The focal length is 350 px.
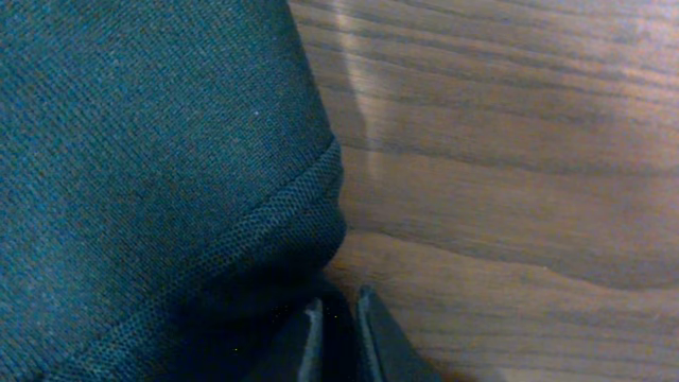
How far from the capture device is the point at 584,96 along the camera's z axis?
11.8 cm

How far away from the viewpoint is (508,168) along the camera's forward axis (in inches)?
4.46

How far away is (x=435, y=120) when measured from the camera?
0.111m

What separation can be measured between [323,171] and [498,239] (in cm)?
6.2

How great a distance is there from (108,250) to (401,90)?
93 mm

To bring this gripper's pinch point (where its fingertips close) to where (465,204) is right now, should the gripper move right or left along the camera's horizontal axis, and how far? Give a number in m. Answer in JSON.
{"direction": "right", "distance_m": 0.042}

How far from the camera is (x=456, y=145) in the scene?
0.366ft

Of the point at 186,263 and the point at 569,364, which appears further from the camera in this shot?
the point at 569,364

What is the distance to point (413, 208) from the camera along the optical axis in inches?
4.29

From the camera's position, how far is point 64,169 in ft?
0.265

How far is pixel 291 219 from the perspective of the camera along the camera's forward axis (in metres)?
0.091

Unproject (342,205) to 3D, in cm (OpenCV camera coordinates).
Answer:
(0.2, 0.5, 10.7)

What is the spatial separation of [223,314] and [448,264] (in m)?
0.068

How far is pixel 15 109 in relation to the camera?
7.9cm

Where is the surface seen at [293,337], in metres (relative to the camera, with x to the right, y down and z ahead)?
(-0.008, 0.029, 0.068)

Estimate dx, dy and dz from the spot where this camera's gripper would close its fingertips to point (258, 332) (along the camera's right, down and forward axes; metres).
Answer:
(-0.022, 0.005, 0.001)

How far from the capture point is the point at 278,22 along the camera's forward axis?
96 millimetres

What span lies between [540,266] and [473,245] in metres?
0.024

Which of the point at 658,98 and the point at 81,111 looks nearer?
the point at 81,111

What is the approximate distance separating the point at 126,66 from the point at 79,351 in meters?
0.069

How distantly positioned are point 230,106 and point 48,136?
0.139 ft

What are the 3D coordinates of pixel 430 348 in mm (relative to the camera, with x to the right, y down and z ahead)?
(29, 50, 107)

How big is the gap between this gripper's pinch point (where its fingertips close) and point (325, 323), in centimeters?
0.3

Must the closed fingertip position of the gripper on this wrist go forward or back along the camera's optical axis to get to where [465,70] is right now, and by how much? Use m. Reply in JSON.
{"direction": "forward", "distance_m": 0.019}
